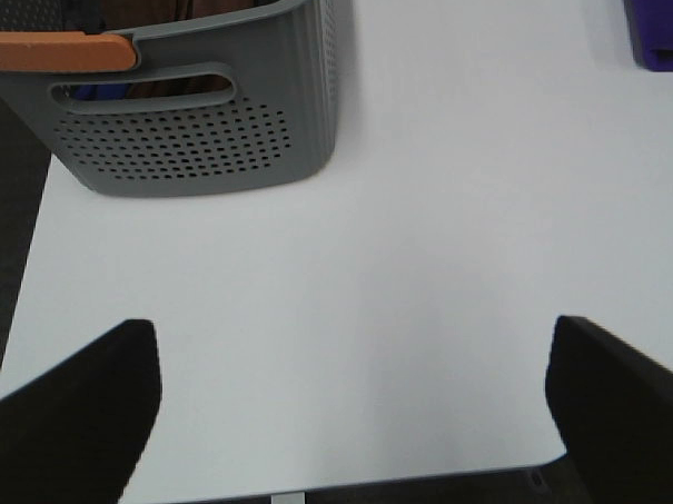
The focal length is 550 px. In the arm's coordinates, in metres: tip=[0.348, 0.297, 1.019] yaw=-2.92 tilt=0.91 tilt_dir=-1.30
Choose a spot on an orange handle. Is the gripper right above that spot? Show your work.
Orange handle: at (38, 50)
Going straight down, the gripper lands at: (369, 484)
Offset right in the image: about -0.183 m
Offset up in the image: about 0.204 m
Image right, in the arm's axes = (cos(yaw), sin(yaw)) = (cos(-2.92), sin(-2.92)) = (-0.976, -0.220)
Image up, in the arm's axes = (-sin(yaw), cos(yaw)) = (0.220, -0.976)
Move = offset right * image right + offset up * image up = -0.183 * (-0.976, -0.220) + 0.204 * (0.220, -0.976) = (0.223, -0.159) m
Target = tip + move = (0.348, 0.297) + (0.223, -0.159) = (0.571, 0.138) m
Distance to move = sqrt(0.223^2 + (-0.159)^2) = 0.274 m
Lined up (within 0.02 m)? 0.274 >= 0.02, so no
